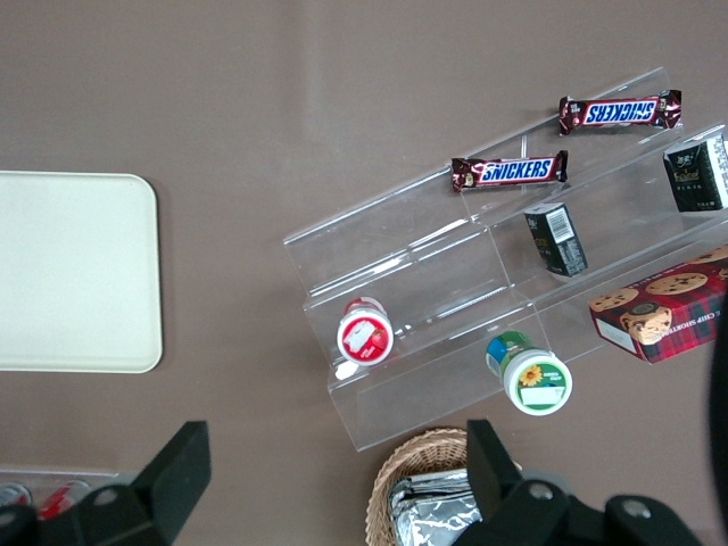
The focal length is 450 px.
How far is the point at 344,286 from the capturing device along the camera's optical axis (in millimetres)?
576

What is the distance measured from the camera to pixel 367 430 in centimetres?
50.2

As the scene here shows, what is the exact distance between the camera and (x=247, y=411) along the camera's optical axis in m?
0.612

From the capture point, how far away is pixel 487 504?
4.66 inches

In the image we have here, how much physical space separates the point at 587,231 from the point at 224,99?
483 millimetres

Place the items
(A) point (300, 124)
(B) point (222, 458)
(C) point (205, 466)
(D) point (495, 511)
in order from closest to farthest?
(D) point (495, 511) < (C) point (205, 466) < (A) point (300, 124) < (B) point (222, 458)

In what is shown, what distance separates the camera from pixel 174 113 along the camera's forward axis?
56.0 centimetres

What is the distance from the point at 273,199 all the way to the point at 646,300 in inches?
16.56

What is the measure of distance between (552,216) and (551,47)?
244 mm

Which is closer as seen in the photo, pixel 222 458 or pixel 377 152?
pixel 377 152

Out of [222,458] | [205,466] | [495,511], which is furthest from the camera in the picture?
[222,458]

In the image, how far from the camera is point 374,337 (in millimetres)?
400

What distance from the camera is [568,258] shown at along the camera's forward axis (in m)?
0.455

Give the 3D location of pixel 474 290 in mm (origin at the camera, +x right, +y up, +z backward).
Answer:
(136, -27, -590)

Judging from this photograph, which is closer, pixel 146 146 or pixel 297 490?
pixel 146 146

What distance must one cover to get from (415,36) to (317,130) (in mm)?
161

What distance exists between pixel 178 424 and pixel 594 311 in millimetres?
539

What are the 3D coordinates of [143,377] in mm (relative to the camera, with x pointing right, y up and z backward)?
(-303, -144, -606)

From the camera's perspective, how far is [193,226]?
0.578 m

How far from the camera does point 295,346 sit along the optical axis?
601mm

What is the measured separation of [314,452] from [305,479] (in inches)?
1.66

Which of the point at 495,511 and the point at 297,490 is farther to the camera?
the point at 297,490

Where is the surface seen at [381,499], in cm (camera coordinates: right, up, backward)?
(1.4, -30.3, -59.5)
